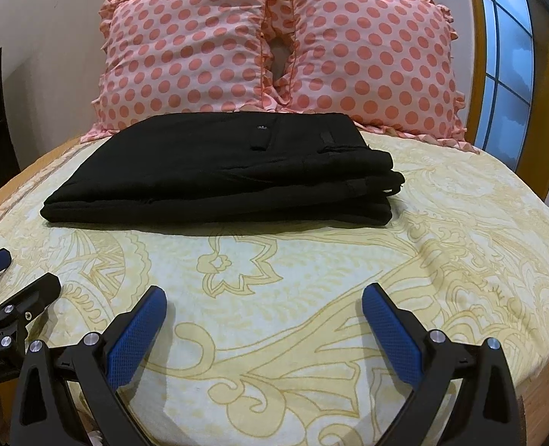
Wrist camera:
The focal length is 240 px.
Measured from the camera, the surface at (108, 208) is 0.149 m away.
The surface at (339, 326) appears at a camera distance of 0.099 m.
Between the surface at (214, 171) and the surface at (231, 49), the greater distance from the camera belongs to the surface at (231, 49).
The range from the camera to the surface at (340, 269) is 0.128 m.
